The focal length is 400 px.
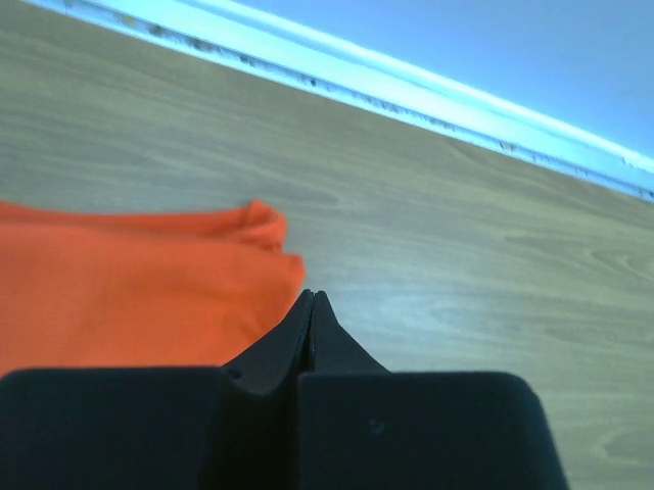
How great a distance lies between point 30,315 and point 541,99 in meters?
0.39

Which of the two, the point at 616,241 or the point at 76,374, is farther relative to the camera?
the point at 616,241

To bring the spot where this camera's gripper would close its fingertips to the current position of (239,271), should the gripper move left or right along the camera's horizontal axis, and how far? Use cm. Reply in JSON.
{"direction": "left", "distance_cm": 4.8}

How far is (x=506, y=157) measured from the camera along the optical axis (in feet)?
1.10

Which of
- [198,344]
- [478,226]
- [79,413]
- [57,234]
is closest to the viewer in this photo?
[79,413]

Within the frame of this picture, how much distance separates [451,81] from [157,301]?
27.4 centimetres

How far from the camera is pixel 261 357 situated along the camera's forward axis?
8.4 cm

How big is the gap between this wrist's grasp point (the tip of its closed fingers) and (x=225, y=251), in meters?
0.10

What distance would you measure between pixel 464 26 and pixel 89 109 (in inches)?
9.52

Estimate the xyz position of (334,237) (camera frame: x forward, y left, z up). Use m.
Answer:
(0.282, -0.003, 0.009)

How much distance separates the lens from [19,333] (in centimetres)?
20.1

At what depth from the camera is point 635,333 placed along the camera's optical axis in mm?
376

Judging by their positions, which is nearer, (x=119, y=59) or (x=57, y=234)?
(x=57, y=234)

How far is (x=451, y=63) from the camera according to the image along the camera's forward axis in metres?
0.30

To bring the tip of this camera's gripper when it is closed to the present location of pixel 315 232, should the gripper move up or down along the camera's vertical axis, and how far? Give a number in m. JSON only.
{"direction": "up", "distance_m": 0.029}

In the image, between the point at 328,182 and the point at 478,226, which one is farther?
the point at 478,226

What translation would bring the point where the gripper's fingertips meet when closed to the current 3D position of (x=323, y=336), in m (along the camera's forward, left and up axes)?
(-0.052, -0.004, -0.005)

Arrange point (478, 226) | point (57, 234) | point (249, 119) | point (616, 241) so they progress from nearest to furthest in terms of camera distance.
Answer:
point (57, 234)
point (249, 119)
point (478, 226)
point (616, 241)

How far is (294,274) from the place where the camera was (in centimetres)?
25.0

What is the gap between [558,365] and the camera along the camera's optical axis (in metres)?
0.34

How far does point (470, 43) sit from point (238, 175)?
7.26 inches

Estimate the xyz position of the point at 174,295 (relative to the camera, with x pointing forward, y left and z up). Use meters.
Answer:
(0.228, 0.089, -0.026)

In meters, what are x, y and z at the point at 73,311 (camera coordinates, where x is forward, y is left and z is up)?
(0.209, 0.136, -0.032)

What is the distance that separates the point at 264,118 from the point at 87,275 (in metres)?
0.14

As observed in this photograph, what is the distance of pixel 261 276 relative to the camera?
0.24 meters

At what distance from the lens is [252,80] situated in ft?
0.88

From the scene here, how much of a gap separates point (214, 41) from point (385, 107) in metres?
0.13
